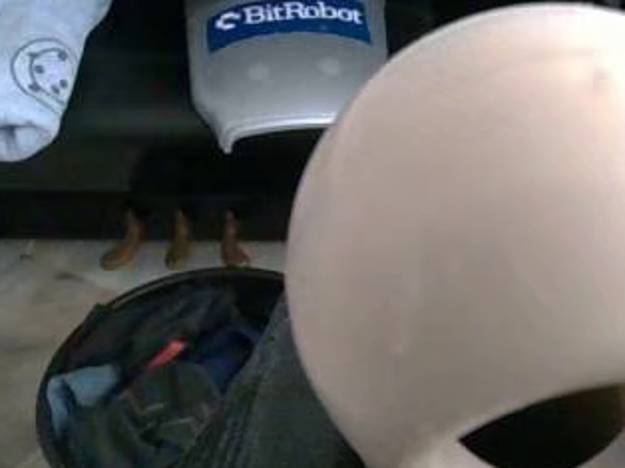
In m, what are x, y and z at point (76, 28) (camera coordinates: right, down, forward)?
(-0.203, -0.178, 0.737)

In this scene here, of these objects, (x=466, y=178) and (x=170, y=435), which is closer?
(x=466, y=178)

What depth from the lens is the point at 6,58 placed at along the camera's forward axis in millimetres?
696

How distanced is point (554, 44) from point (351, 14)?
703 millimetres

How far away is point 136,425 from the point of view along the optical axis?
0.68 metres

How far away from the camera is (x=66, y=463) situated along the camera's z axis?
0.67m

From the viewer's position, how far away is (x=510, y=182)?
5.4cm

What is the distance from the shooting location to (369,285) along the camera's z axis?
5.9 cm

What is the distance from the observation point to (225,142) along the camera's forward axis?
2.196 ft

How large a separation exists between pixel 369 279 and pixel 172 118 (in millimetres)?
672

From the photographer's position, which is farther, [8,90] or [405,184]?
[8,90]

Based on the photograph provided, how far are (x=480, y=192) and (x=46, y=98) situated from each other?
0.68m

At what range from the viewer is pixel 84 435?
686 millimetres

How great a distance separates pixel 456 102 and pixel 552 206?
10mm

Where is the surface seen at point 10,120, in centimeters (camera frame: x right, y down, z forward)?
(-23.5, -8.9, 67.4)

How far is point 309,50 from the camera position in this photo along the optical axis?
2.296 ft

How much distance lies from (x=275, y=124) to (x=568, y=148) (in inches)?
23.91

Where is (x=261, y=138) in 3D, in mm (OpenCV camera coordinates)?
(-39, -76, 663)

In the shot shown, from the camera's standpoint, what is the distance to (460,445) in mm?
57

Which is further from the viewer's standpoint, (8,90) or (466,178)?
(8,90)
